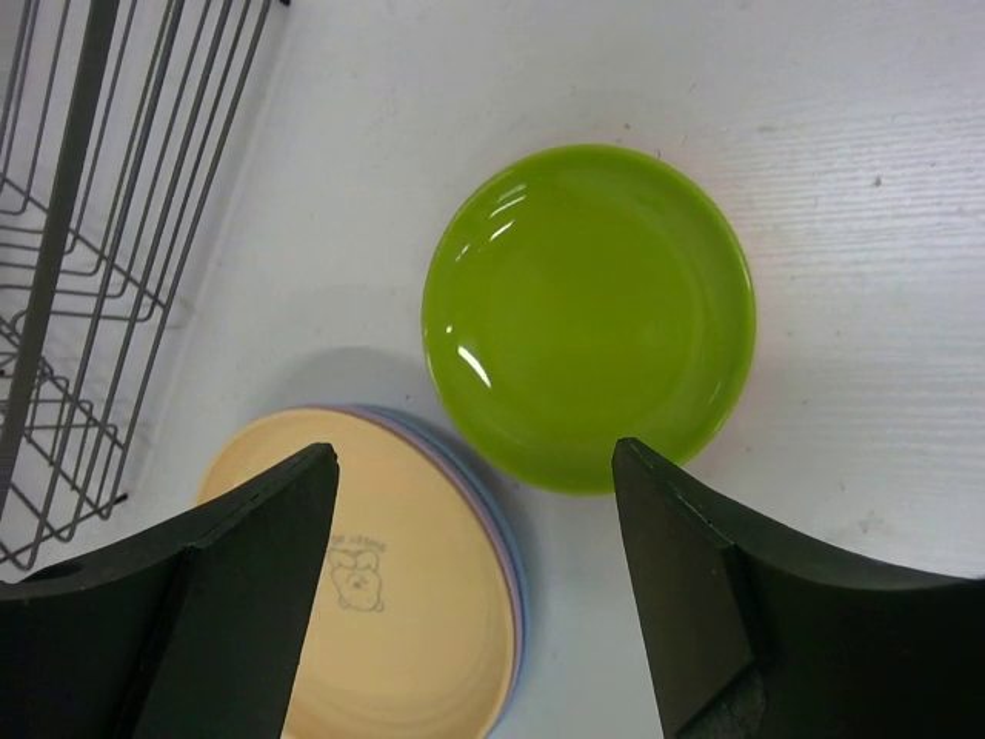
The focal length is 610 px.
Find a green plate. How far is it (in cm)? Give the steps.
Location: (590, 308)
Opposite edges: (432, 377), (742, 256)
Size in the image = √((742 − 432)² + (377 − 256)²) = 333 px
Actual size ≈ 14.8 cm
Depth = focal length × actual size / size in the image = 610 × 14.8 / 333 = 27.1 cm
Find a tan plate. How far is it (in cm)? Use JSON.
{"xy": [408, 655], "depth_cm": 32.3}
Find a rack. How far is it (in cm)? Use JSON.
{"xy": [125, 91], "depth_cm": 38.8}
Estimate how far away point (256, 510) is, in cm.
9.9
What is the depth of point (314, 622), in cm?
34.7
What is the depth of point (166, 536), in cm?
8.9
